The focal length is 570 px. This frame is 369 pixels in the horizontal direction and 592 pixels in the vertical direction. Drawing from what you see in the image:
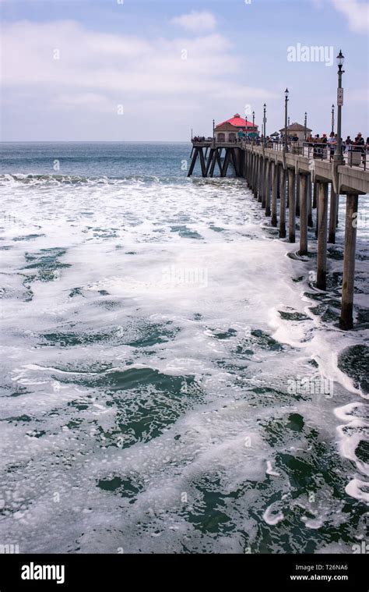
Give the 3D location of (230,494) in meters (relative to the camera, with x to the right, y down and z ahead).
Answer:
(0.66, 2.85, 8.25)

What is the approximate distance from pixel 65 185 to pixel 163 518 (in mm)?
56089

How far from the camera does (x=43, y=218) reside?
3441 cm

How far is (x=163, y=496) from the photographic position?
8219 millimetres

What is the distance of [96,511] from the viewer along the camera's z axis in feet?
26.1

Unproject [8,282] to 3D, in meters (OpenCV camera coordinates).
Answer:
(-5.90, -0.44, 19.17)

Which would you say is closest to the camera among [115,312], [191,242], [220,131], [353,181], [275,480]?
[275,480]

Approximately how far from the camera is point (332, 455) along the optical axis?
912cm

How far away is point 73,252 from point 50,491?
16669mm

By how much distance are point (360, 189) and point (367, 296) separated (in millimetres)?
5312

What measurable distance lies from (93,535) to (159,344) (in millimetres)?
6537

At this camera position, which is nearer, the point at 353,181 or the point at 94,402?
the point at 94,402

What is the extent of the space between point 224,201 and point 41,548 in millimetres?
37154

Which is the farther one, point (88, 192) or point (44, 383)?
point (88, 192)

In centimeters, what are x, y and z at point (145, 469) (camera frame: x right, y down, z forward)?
(-59, 267, 883)

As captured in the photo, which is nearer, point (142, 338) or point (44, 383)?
point (44, 383)

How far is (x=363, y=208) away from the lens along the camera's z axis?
1515 inches

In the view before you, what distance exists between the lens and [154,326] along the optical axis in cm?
1491

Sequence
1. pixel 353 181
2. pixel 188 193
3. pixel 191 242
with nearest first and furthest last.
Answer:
pixel 353 181, pixel 191 242, pixel 188 193

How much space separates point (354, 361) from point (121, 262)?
11573mm

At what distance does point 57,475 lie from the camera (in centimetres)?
871

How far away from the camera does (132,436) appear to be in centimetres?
974

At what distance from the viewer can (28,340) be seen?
13930mm
